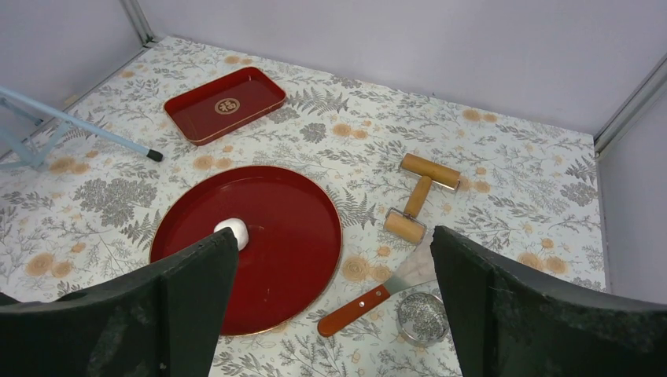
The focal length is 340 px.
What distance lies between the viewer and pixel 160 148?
691 millimetres

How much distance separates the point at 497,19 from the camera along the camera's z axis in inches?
24.54

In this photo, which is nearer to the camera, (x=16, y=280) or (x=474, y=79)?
(x=16, y=280)

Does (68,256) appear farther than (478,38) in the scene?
No

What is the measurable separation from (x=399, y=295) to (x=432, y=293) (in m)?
0.05

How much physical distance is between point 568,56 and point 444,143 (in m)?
0.27

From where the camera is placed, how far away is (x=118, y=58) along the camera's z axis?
0.93 m

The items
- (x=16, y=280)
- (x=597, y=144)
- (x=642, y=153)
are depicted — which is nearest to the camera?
(x=16, y=280)

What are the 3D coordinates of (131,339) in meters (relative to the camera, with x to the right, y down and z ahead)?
(-0.045, 0.032, 0.073)

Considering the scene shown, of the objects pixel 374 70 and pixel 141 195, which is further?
pixel 374 70

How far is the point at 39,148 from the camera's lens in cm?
69.4

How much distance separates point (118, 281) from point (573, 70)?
79.4 centimetres

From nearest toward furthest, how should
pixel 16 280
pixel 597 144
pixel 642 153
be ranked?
1. pixel 16 280
2. pixel 642 153
3. pixel 597 144

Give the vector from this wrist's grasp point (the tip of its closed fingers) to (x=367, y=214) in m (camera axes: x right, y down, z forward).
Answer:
(0.055, 0.020, 0.447)

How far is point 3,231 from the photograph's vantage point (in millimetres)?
575

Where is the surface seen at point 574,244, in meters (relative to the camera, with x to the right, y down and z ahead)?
(0.395, 0.087, 0.560)

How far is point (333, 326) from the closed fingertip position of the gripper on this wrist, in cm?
36.1

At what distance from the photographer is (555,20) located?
0.59 m

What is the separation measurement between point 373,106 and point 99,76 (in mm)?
737

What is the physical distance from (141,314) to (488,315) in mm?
89

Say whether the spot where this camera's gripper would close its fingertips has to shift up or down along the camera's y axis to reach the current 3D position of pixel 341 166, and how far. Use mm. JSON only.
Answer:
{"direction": "up", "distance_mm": 68}

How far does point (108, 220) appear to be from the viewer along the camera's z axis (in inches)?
23.14

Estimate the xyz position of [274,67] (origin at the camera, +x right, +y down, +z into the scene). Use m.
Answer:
(-0.158, -0.315, 0.857)

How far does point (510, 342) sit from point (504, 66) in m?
0.73

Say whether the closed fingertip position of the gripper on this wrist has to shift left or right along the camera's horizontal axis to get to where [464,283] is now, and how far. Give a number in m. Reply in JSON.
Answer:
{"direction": "right", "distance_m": 0.043}

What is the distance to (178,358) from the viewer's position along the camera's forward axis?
0.09m

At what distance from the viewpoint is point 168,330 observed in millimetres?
88
